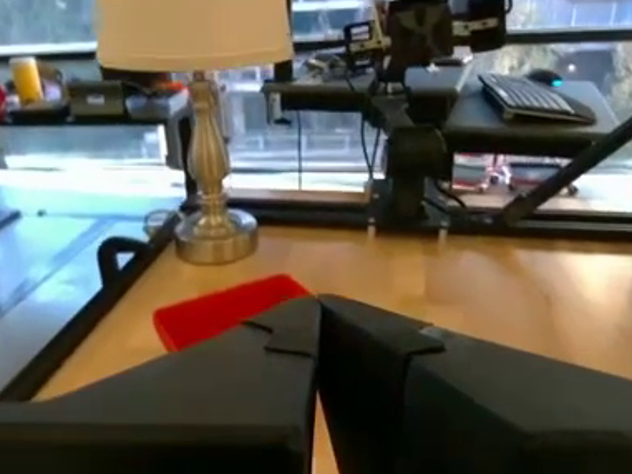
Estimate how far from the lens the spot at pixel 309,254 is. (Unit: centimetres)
82.9 cm
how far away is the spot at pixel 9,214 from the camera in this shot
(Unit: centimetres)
332.6 cm
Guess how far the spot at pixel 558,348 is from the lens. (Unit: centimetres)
60.9 cm
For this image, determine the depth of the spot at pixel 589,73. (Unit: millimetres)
3760 mm
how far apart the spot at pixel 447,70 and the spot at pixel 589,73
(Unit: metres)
2.820 m
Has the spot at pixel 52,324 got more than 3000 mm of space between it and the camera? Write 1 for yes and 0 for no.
0
